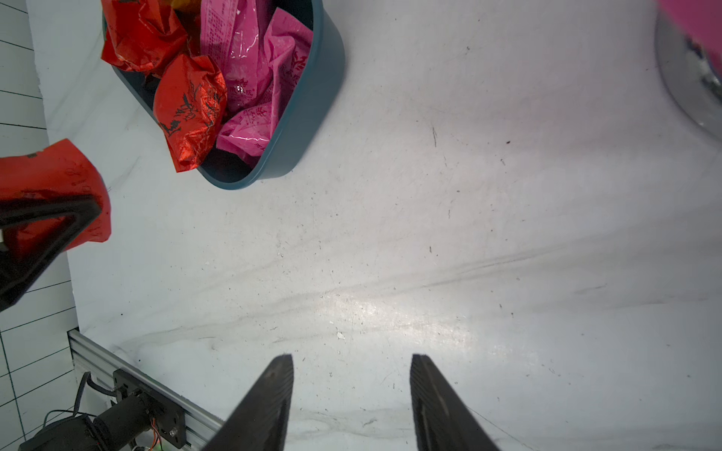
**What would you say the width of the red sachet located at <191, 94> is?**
5.9 cm

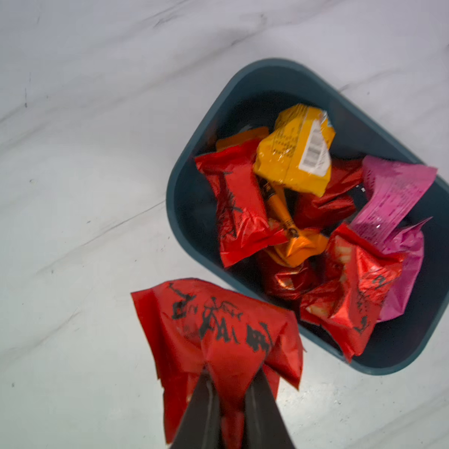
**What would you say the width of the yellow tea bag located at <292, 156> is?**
4.6 cm

